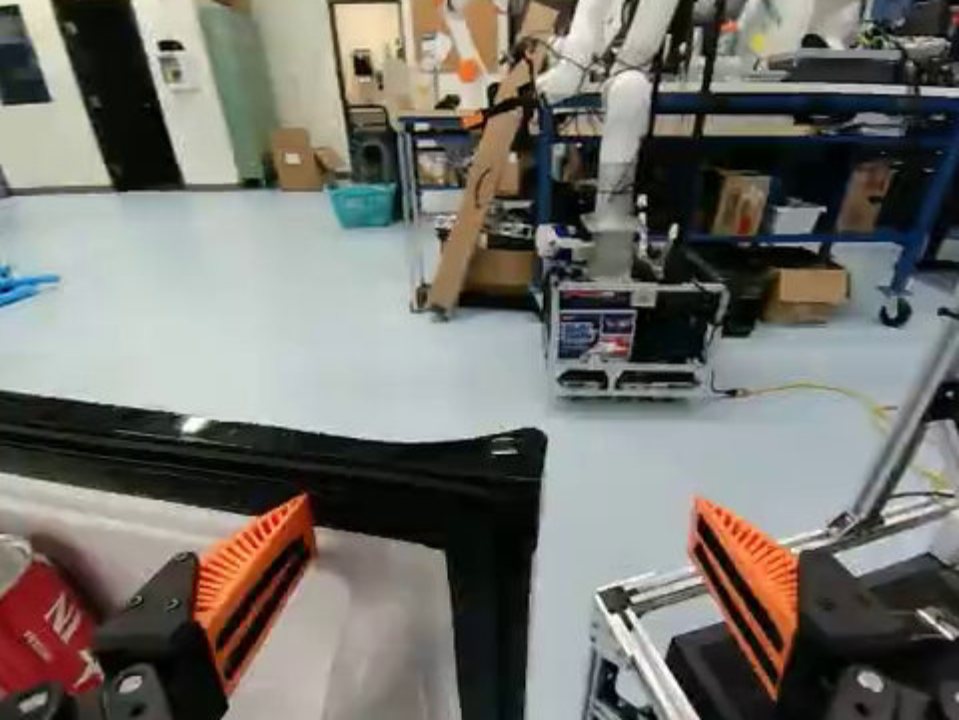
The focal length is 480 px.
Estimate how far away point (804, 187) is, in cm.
235.1
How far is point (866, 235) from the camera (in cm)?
220.1
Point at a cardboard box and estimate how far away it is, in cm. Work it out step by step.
Position in the image: (806, 297)
Endpoints: (770, 294), (850, 294)
Size in the image = 850 - 770 = 80 px
Physical size ~ 38.1 cm
Distance from the camera = focal length * physical size / size in the image = 480 * 38.1 / 80 = 228.6 cm
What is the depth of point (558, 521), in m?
1.26
